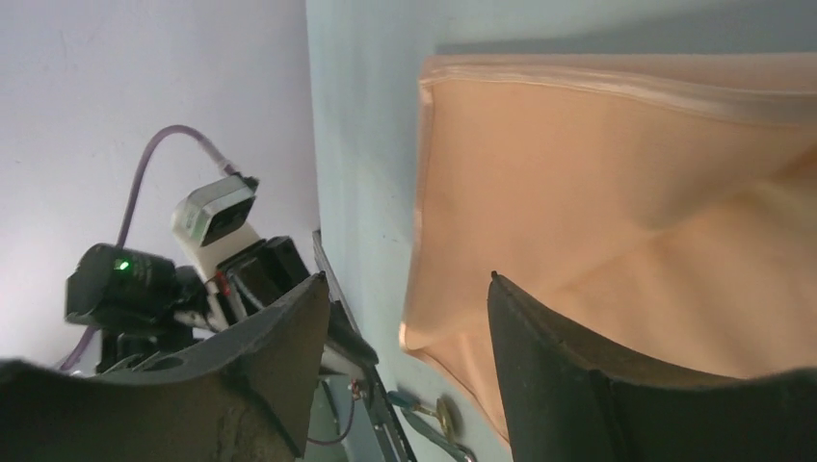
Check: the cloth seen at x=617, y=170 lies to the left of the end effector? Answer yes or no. No
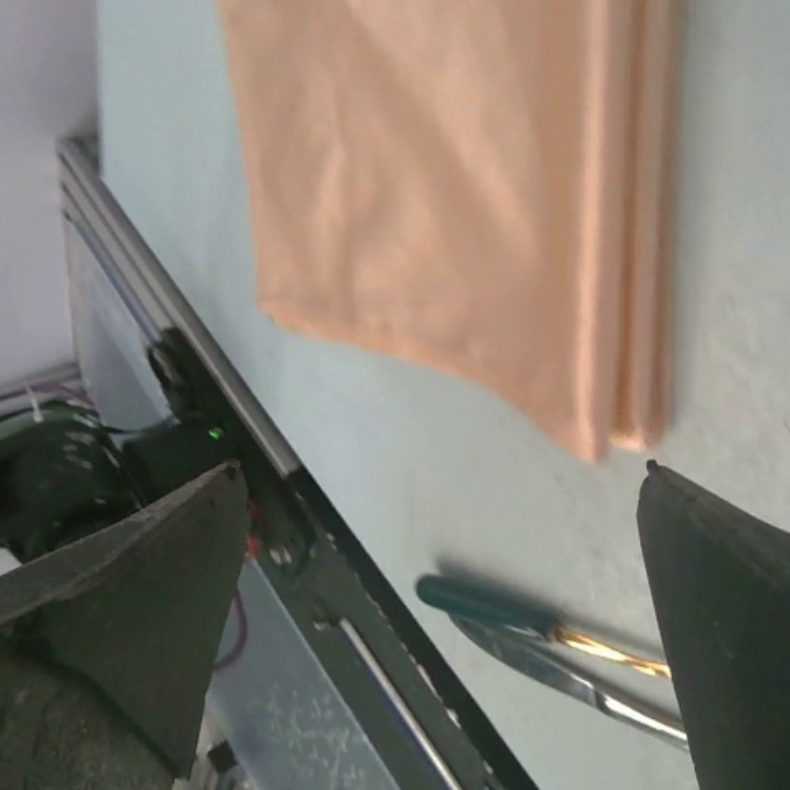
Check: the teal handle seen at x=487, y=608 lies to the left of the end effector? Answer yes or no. No
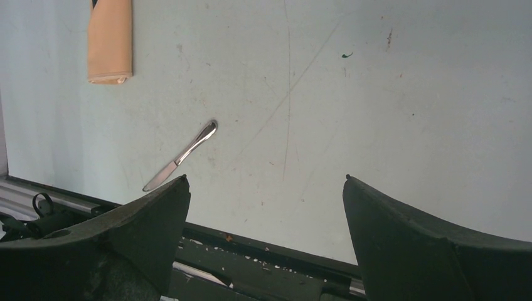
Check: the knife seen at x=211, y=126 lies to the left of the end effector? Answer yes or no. Yes
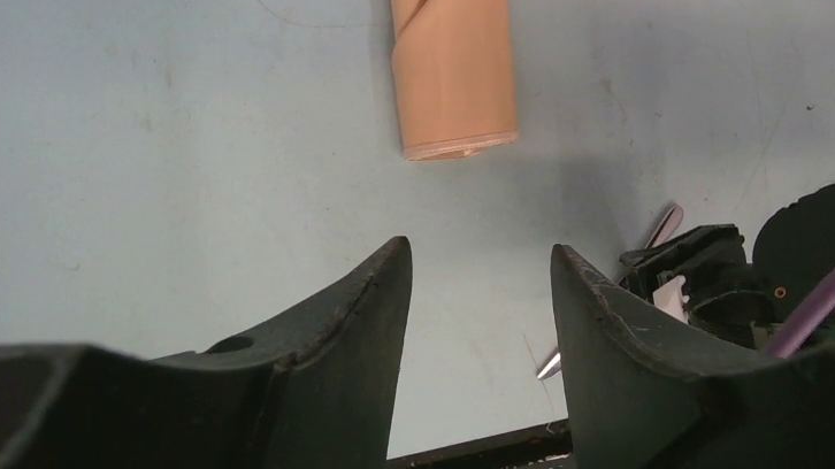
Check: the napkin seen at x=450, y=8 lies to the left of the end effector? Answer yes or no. Yes
